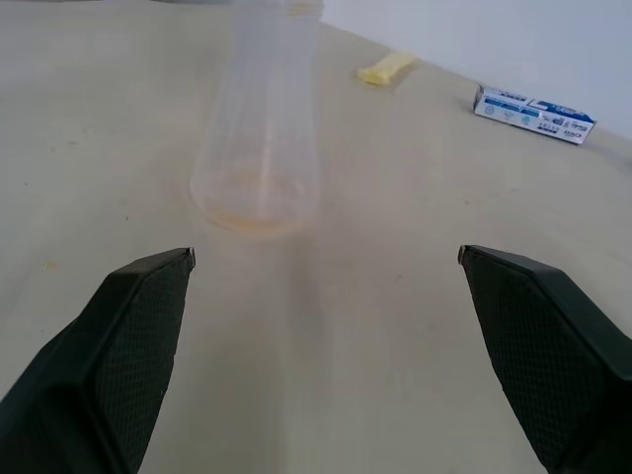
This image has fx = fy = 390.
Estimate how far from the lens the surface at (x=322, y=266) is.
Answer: 9.5 in
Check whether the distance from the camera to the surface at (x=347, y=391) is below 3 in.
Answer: No
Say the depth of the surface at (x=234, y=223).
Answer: 10.2 in
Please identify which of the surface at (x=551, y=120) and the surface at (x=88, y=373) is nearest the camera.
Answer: The surface at (x=88, y=373)
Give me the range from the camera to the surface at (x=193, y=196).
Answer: 10.8 in
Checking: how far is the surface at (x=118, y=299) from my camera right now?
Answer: 2.7 in
